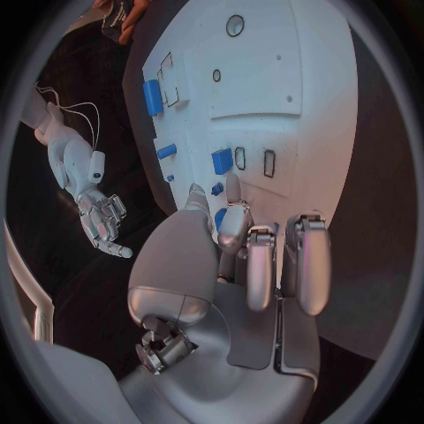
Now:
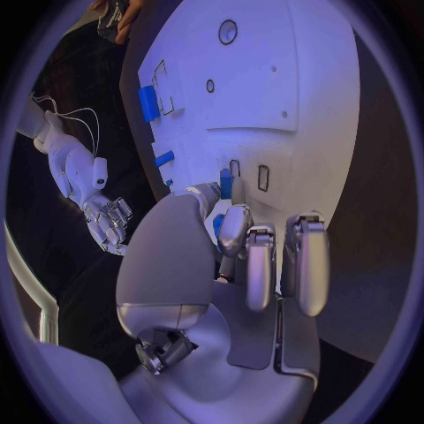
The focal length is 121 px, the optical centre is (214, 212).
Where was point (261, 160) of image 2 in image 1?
[266, 145]
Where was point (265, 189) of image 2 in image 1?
[271, 175]
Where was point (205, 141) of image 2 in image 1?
[209, 131]
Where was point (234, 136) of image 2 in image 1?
[239, 124]
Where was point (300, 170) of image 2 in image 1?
[306, 153]
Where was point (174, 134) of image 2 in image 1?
[177, 127]
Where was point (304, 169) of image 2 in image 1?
[309, 152]
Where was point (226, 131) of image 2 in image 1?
[231, 119]
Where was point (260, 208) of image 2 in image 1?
[265, 197]
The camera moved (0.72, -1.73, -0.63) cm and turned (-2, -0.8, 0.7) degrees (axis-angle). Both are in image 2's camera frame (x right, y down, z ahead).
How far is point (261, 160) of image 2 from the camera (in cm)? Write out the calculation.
Same point in image 1: (266, 145)
Lens distortion: too large to triangulate
Depth by eye: about 11.4 cm
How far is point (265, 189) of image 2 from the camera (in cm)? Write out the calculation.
Same point in image 1: (271, 175)
Lens distortion: too large to triangulate
Depth by eye: about 12.6 cm
